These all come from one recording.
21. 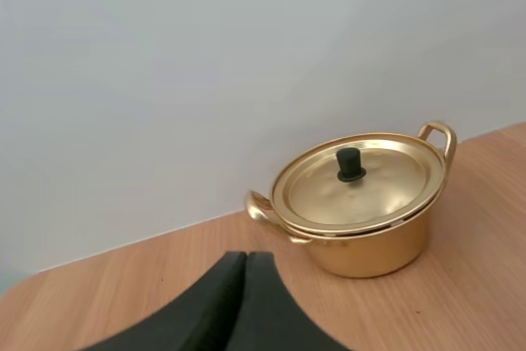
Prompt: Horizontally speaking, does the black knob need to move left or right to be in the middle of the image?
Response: left

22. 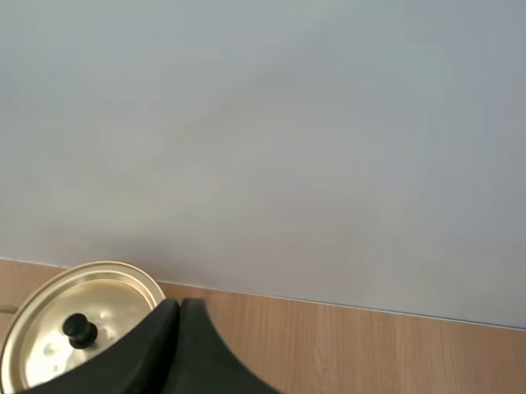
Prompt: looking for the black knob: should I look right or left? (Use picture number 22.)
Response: left

